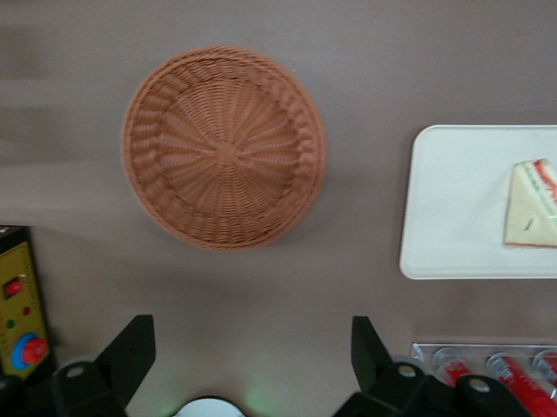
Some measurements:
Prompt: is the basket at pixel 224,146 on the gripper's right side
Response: No.

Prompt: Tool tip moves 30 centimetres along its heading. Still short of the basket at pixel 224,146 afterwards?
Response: Yes.

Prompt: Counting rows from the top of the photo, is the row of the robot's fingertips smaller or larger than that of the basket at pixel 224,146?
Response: Larger.

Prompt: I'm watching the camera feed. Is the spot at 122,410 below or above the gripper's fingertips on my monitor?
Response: Below.

